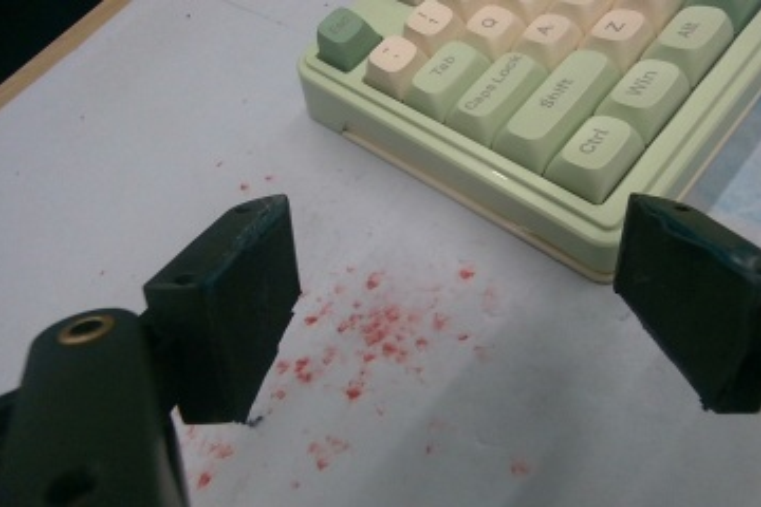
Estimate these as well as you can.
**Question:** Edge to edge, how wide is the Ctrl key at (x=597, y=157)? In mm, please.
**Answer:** 23 mm

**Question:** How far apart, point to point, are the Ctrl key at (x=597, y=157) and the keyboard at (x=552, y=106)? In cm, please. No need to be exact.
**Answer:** 2 cm

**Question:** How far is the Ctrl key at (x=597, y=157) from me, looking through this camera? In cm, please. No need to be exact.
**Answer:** 12 cm

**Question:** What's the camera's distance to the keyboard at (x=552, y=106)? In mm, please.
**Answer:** 130 mm

